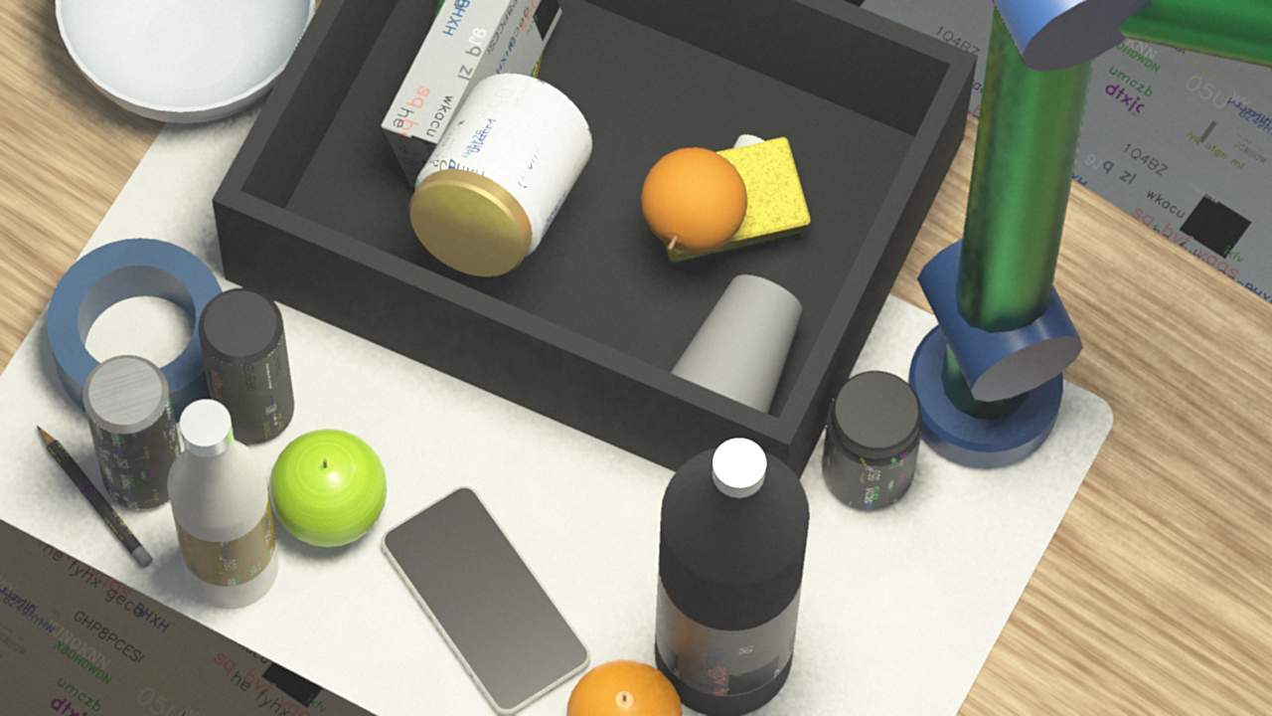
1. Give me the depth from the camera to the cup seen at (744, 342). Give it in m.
2.92
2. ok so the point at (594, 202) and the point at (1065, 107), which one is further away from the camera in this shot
point at (594, 202)
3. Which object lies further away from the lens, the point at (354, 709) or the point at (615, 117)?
point at (354, 709)
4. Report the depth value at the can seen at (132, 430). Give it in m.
2.82
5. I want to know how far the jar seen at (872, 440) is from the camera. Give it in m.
2.86
